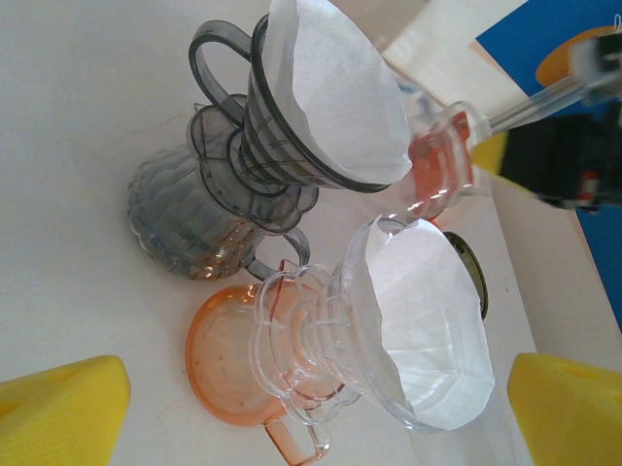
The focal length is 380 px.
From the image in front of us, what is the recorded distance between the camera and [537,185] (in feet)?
0.921

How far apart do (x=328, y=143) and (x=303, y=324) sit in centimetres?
10.7

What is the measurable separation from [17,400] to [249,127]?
0.500 feet

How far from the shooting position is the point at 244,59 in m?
0.424

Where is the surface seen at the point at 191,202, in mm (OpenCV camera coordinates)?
(-75, -19, 240)

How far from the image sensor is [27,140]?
0.251 metres

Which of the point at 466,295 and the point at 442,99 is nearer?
the point at 466,295

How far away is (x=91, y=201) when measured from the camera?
0.265m

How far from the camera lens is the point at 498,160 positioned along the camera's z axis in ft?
0.986

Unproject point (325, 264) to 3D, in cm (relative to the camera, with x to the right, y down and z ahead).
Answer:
(1.4, 3.4, 40.1)

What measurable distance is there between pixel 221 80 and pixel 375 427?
381mm

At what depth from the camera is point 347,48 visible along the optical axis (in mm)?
199

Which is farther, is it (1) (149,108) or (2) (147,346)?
(1) (149,108)

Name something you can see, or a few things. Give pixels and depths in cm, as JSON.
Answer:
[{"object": "white filter", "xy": [427, 330], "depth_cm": 22.1}]

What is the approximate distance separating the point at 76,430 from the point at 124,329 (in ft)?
0.630

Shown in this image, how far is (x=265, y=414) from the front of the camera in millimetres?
297

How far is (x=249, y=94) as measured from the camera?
17.9 centimetres

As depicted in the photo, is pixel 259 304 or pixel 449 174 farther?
pixel 449 174
